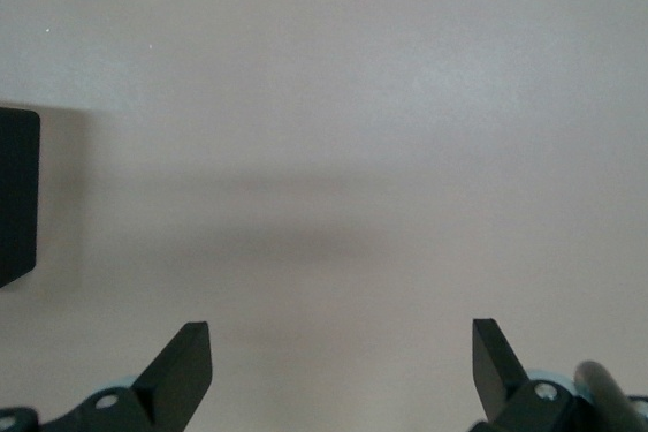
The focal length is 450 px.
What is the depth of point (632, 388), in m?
0.62
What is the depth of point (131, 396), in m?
0.11
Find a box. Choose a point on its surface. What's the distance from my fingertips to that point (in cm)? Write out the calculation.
Where the fingertips would meet: at (341, 327), depth ≈ 16.4 cm
Box: at (16, 192), depth ≈ 56.1 cm
Forward = object depth - fingertip depth = 56.1 - 16.4 = 39.7 cm
Right of the fingertips ≈ -44.0 cm
Down from the fingertips ≈ -2.5 cm
Distance = sqrt(forward^2 + right^2 + down^2) = sqrt(39.7^2 + (-44.0)^2 + (-2.5)^2) = 59.3 cm
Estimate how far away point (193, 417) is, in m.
0.63
